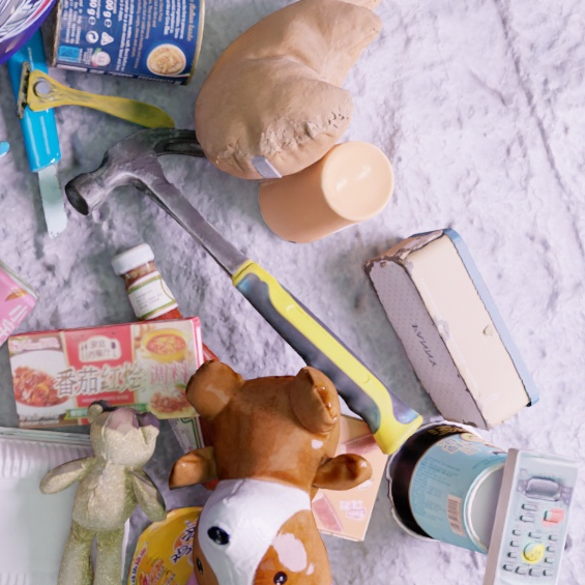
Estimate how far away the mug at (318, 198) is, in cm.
75.3
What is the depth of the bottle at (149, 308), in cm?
77.1
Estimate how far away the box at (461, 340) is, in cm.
80.5
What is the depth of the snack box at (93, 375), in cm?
74.1
